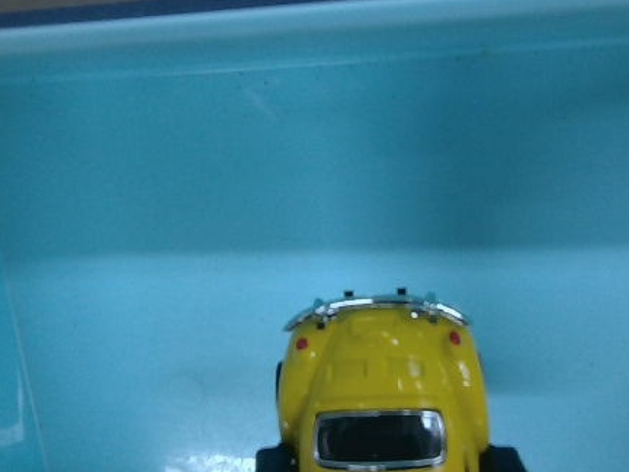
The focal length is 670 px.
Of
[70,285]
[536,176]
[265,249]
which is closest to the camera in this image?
[536,176]

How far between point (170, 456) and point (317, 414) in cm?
13.7

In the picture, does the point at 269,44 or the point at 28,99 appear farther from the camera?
the point at 28,99

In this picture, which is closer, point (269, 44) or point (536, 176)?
point (269, 44)

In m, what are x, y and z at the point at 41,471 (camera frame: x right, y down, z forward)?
(-0.106, 0.092, 0.265)

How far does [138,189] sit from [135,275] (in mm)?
31

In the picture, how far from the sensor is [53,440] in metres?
0.26

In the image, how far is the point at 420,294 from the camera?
0.21m

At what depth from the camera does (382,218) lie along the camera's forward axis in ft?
0.69

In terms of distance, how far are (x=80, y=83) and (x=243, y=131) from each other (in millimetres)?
56

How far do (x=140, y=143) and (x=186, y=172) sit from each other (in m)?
0.02

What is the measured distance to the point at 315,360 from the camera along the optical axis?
0.15 meters

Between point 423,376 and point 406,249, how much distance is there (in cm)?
7.7

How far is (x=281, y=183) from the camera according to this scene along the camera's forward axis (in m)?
0.21

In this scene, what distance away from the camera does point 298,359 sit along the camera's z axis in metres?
0.15

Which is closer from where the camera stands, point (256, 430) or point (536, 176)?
point (536, 176)

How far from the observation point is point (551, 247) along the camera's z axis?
0.20m

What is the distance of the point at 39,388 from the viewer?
0.26 m

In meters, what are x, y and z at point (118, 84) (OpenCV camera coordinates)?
(-0.062, -0.048, 0.215)

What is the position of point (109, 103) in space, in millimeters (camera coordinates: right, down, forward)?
(-65, -42, 217)

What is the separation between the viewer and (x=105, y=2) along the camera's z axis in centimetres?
21.3

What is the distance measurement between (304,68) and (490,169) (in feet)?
0.21

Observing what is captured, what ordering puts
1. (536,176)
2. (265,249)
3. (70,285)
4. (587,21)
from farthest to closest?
(70,285)
(265,249)
(536,176)
(587,21)
